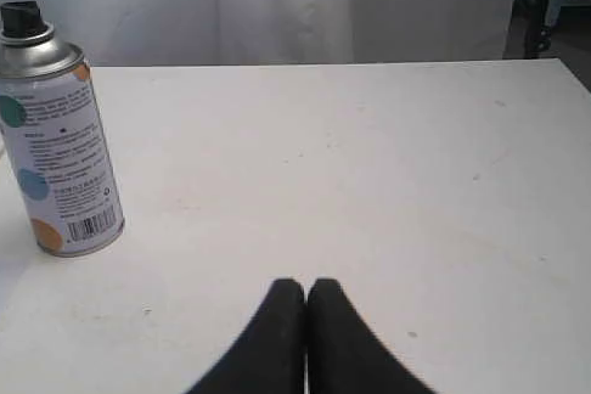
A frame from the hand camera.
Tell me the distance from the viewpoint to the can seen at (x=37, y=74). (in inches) 13.5
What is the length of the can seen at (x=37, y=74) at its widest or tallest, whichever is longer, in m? 0.165
